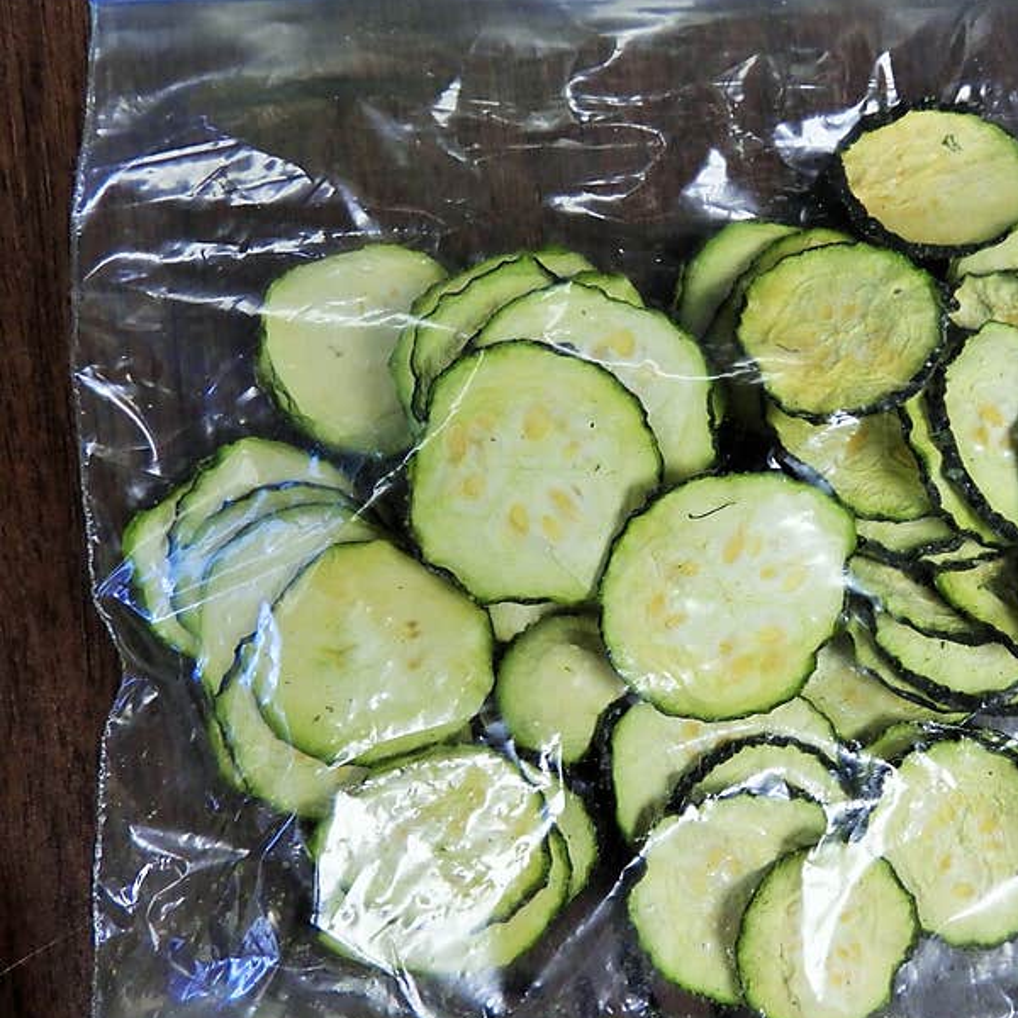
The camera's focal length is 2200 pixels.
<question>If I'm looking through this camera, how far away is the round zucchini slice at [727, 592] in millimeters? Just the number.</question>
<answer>432</answer>
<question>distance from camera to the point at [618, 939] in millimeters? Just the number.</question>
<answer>462</answer>
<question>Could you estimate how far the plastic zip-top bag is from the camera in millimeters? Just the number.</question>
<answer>450</answer>
